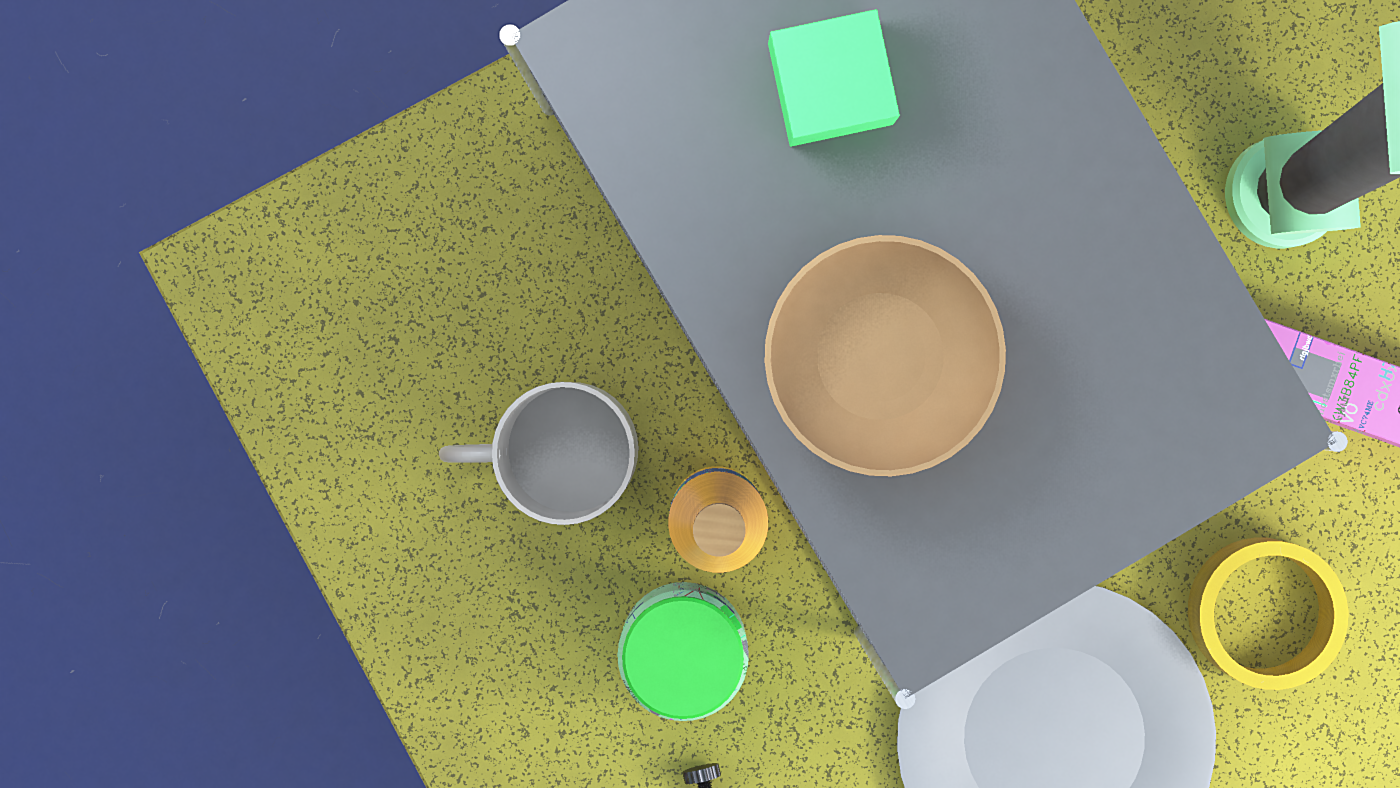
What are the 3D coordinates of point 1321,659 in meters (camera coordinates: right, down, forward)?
(0.391, 0.167, 1.910)

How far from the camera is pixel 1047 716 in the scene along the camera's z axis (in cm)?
195.4

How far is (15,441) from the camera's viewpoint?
264.6cm

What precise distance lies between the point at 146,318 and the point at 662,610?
93.3 centimetres

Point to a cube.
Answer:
(833,77)

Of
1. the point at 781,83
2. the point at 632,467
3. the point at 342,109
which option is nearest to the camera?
the point at 781,83

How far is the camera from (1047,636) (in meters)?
1.951

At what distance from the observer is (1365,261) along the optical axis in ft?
6.421

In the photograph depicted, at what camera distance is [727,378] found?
1.547 meters

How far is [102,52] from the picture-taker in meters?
2.644

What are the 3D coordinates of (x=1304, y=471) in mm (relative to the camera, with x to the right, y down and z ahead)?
(390, 50, 1958)

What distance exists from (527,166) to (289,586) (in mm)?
797

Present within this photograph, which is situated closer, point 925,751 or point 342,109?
point 925,751

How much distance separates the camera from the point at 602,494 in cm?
195.4

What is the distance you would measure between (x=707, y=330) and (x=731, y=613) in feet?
1.218

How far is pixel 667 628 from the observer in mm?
1858

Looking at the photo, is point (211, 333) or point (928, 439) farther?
point (211, 333)

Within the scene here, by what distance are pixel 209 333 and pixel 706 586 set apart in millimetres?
360
